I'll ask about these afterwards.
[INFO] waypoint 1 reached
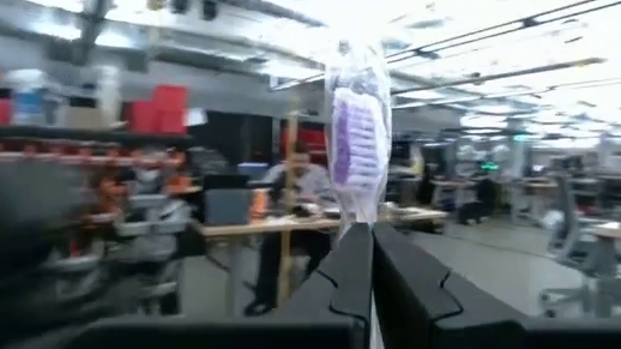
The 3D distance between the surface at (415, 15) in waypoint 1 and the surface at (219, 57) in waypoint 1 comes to 2.41 metres.
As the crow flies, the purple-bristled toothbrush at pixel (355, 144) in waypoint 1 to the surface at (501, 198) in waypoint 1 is 5.67 metres.
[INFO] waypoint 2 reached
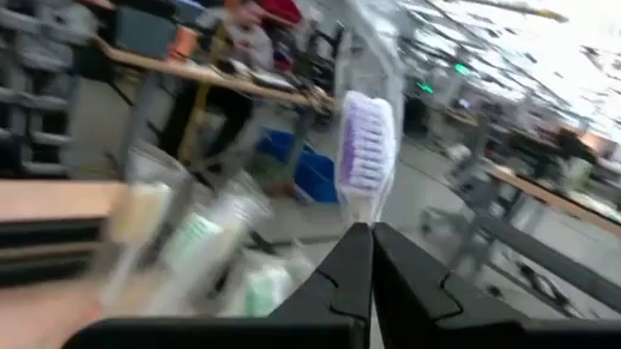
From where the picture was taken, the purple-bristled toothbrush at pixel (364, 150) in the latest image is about 0.11 metres away.
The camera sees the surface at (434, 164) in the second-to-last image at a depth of 5.28 metres.
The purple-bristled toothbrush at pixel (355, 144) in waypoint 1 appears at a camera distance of 0.11 metres.
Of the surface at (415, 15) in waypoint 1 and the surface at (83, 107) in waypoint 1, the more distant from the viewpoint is the surface at (415, 15) in waypoint 1.
